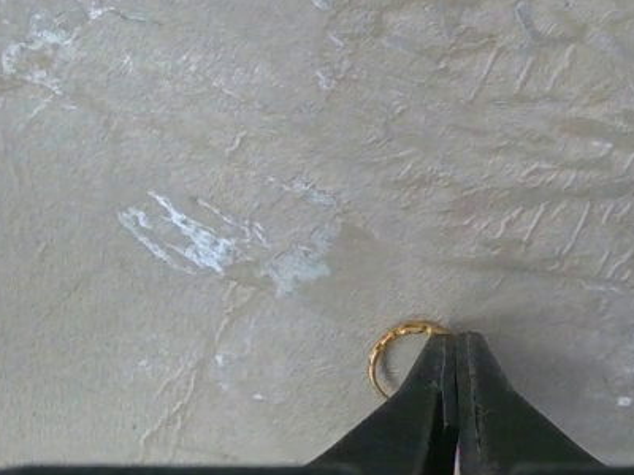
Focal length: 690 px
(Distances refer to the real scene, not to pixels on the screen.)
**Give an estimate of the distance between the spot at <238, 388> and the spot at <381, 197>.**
about 0.055 metres

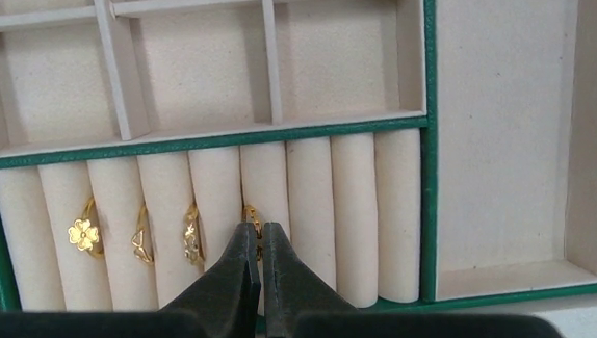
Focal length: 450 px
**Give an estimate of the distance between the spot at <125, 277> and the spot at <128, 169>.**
about 0.037 metres

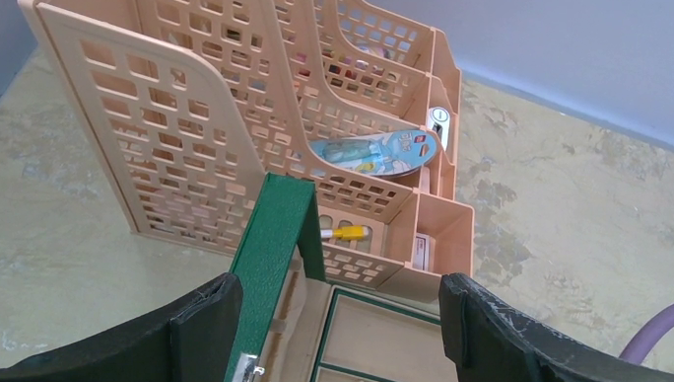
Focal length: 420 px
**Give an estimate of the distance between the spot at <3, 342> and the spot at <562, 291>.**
about 0.581 metres

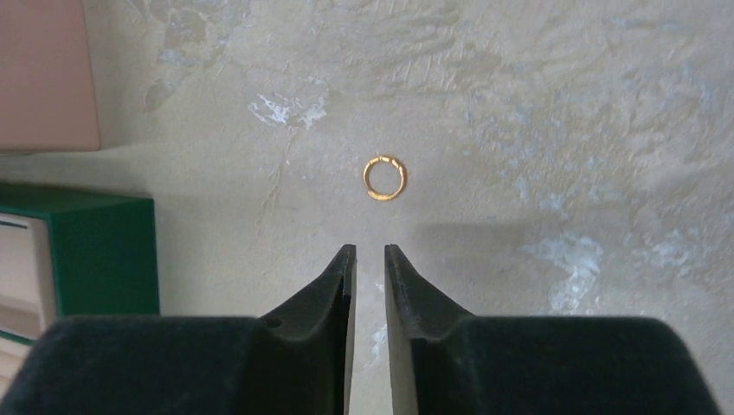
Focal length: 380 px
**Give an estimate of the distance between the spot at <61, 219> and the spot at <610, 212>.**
about 0.253 metres

